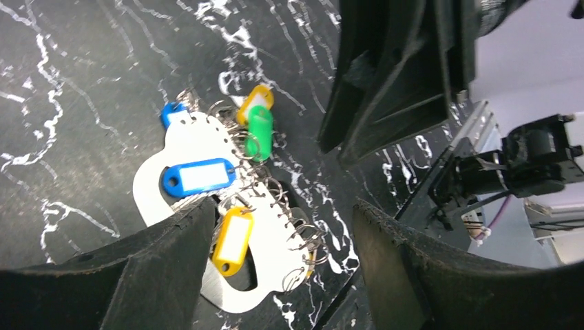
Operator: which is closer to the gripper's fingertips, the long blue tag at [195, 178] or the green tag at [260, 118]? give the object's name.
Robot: the long blue tag
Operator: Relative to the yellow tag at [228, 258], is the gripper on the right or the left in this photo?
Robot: right
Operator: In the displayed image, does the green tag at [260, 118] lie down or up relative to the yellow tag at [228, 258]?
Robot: up
